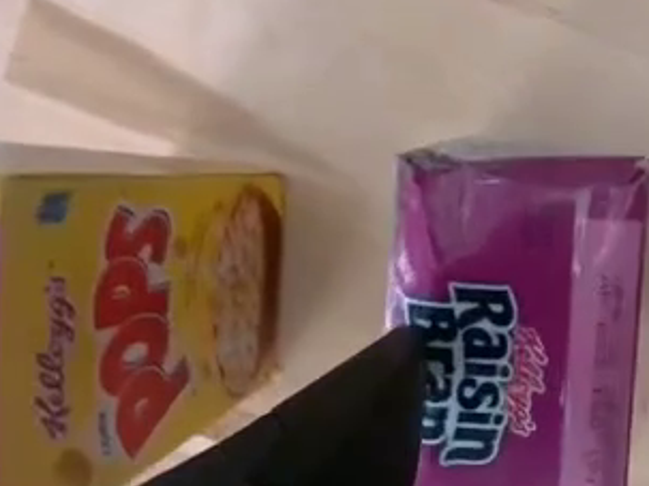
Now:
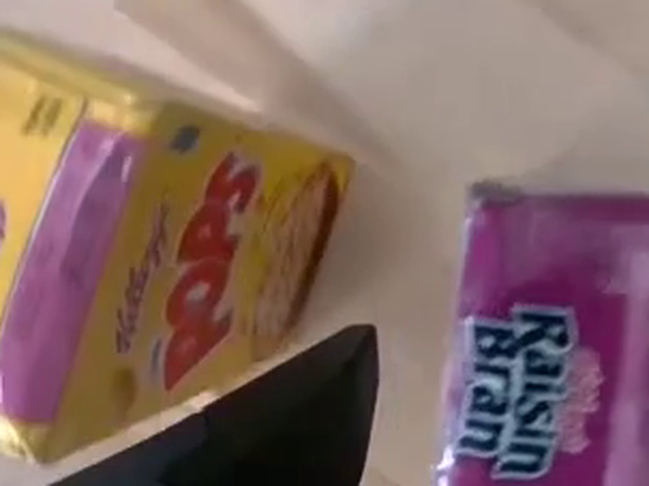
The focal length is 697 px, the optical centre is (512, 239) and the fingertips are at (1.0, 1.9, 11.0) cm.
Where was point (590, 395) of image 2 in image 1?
[536, 374]
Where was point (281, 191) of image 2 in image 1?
[204, 228]
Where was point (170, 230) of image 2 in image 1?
[74, 301]
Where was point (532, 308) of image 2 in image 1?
[469, 286]
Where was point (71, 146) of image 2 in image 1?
out of view
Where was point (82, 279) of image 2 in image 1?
out of view
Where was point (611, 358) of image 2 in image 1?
[557, 336]
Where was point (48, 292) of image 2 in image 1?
out of view
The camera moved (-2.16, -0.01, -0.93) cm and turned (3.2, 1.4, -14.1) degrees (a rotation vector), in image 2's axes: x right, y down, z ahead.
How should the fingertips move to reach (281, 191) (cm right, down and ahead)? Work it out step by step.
Match in image 1: (204, 228)
Lens distortion: small
Corrected for the turn = (204, 228) rotated by (-3.2, -1.4, 14.1) degrees = (192, 189)
Shift in x = 192 − 281 = -89 px
Pixels from centre = 192 − 512 = -320 px
Depth = (focal length × move right − pixels from centre × move ahead) ÷ shift = (697 × (-2.16) − (-320) × (-0.93)) ÷ (-89) = (-1505.52 − 297.6) ÷ (-89) = -1803.12 ÷ (-89) = 20.3 cm
Right of the camera = (x − centre x) × depth ÷ focal length = (281 − 512) × 20.3 ÷ 697 = -6.7 cm
Down from the camera = (y − centre y) × depth ÷ focal length = (191 − 239) × 20.3 ÷ 697 = -1.4 cm
From the fingertips = (right, down, depth) − fingertips = (-6.7, -1.4, 20.3) − (1.0, 1.9, 11.0) = (-7.7, -3.3, 9.3) cm
Would the fingertips close on that exact spot? no
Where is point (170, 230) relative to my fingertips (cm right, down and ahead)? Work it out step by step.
Match in image 1: (74, 301)
Lens distortion: small
Corrected for the turn = (74, 301) rotated by (-3.2, -1.4, 14.1) degrees = (42, 228)
Shift in x = 42 − 170 = -128 px
Pixels from centre = 42 − 512 = -470 px
Depth = (focal length × move right − pixels from centre × move ahead) ÷ shift = (697 × (-2.16) − (-470) × (-0.93)) ÷ (-128) = (-1505.52 − 437.1) ÷ (-128) = -1942.62 ÷ (-128) = 15.2 cm
Right of the camera = (x − centre x) × depth ÷ focal length = (170 − 512) × 15.2 ÷ 697 = -7.5 cm
Down from the camera = (y − centre y) × depth ÷ focal length = (230 − 239) × 15.2 ÷ 697 = -0.2 cm
From the fingertips = (right, down, depth) − fingertips = (-7.5, -0.2, 15.2) − (1.0, 1.9, 11.0) = (-8.5, -2.1, 4.2) cm
Would the fingertips close on that exact spot? no
